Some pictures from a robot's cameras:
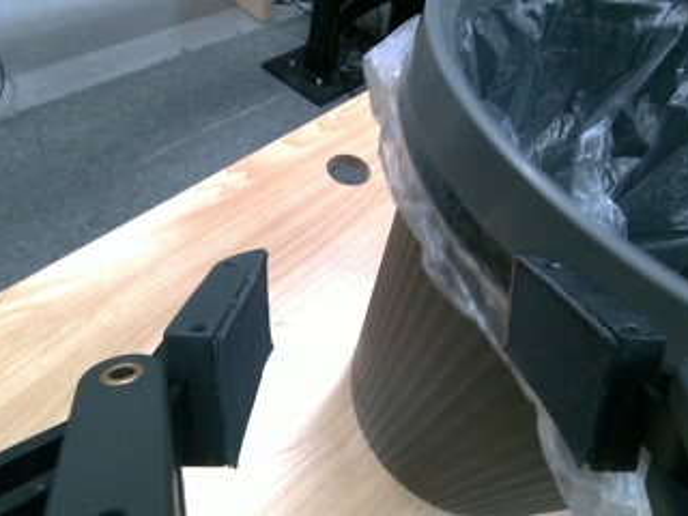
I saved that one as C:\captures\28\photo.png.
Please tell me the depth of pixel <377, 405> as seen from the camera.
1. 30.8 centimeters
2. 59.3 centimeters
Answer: 1. 30.8 centimeters
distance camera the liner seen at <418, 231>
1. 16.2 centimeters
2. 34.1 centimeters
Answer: 1. 16.2 centimeters
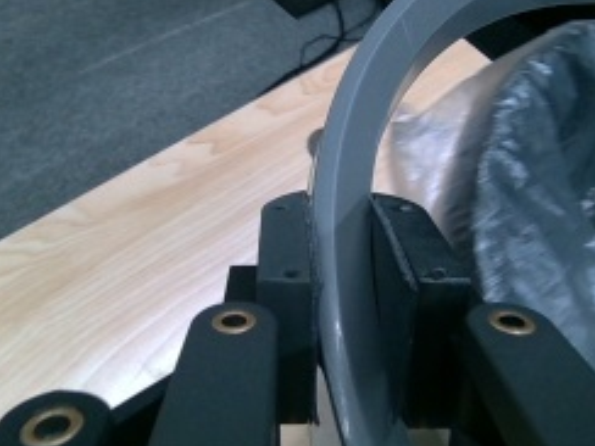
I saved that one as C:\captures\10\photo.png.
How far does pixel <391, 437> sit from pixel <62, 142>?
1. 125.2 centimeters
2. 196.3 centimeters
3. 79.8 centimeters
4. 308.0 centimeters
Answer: 1. 125.2 centimeters
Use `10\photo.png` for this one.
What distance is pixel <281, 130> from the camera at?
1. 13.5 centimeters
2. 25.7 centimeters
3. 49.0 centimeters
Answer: 3. 49.0 centimeters
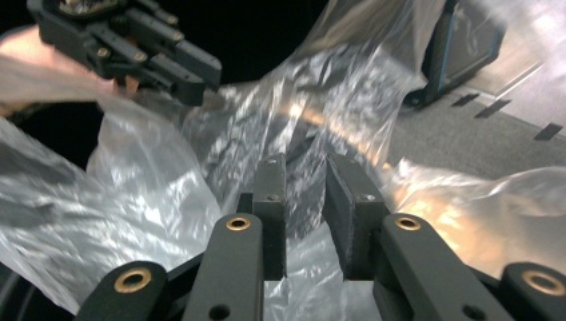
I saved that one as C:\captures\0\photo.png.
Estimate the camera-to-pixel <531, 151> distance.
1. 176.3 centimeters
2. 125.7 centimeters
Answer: 2. 125.7 centimeters
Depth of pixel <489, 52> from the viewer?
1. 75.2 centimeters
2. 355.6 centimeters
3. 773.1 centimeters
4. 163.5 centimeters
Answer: 4. 163.5 centimeters
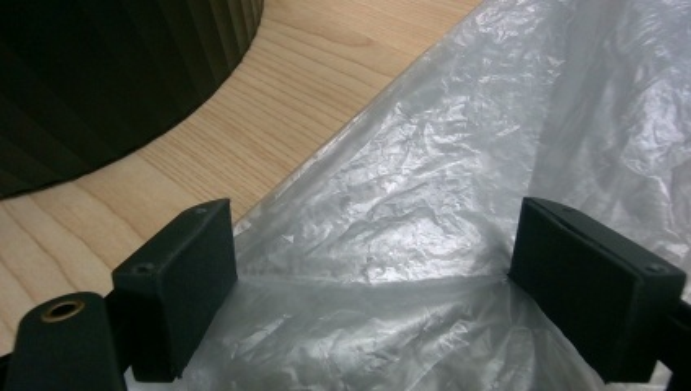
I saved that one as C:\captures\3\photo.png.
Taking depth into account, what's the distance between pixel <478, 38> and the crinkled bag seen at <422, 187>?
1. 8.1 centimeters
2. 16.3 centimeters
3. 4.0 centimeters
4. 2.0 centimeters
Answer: 1. 8.1 centimeters
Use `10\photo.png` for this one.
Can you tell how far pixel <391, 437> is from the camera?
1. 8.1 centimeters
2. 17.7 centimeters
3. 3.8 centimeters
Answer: 1. 8.1 centimeters
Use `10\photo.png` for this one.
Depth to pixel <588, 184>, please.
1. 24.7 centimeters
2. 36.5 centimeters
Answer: 1. 24.7 centimeters
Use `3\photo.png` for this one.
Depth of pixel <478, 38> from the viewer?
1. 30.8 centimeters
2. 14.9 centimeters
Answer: 2. 14.9 centimeters
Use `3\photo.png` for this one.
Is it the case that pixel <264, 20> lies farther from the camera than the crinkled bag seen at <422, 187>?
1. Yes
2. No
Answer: 1. Yes
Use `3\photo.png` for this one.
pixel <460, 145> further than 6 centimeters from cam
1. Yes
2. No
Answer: 1. Yes
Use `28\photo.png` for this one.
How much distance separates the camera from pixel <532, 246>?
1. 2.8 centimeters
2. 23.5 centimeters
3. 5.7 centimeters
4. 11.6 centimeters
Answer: 4. 11.6 centimeters
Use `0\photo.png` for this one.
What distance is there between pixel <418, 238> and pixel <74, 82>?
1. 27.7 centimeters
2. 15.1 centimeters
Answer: 1. 27.7 centimeters
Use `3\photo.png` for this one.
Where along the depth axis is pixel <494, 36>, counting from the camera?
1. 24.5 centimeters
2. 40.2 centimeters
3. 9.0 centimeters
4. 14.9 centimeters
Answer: 4. 14.9 centimeters
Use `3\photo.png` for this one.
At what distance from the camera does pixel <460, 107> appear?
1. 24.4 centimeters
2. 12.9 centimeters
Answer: 2. 12.9 centimeters
